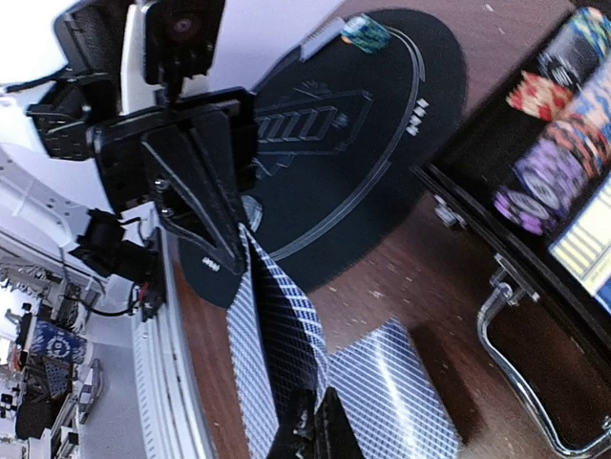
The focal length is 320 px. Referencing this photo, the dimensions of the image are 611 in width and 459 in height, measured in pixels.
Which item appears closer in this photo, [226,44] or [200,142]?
[200,142]

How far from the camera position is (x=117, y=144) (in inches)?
5.44

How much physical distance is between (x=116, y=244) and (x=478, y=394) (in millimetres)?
498

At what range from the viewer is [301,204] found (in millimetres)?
321

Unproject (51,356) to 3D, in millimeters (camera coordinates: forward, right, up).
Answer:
(521, -575, -287)

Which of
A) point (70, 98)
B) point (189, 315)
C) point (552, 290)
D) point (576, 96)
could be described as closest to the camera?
point (552, 290)

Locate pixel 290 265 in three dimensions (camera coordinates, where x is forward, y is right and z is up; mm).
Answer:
(292, -17, -35)

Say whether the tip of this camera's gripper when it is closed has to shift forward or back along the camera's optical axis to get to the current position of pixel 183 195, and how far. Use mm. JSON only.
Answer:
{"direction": "forward", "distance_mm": 53}

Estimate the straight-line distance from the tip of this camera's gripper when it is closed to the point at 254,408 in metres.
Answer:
0.039

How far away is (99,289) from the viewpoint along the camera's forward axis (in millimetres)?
683

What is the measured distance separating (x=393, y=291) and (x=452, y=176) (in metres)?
0.087

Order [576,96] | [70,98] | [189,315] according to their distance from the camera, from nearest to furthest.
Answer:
1. [576,96]
2. [70,98]
3. [189,315]

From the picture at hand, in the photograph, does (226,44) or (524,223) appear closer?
(524,223)

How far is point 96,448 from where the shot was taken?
411 mm

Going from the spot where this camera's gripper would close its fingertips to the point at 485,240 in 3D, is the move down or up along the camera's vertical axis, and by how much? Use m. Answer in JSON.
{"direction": "up", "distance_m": 0.047}

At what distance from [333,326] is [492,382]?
0.400 ft

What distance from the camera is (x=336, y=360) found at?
0.194 metres

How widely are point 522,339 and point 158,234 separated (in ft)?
1.882

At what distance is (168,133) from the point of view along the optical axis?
0.481 ft

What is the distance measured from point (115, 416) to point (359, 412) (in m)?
0.469

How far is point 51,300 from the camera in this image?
40.64 inches

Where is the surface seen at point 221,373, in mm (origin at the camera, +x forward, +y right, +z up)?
(292, -87, -145)

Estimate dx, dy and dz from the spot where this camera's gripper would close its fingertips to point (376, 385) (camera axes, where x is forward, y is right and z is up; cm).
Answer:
(7.4, 3.6, -3.5)

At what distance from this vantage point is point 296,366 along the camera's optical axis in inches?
4.32

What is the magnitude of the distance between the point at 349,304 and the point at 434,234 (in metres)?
0.080

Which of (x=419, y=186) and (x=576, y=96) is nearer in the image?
(x=576, y=96)

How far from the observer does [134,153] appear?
0.489 ft
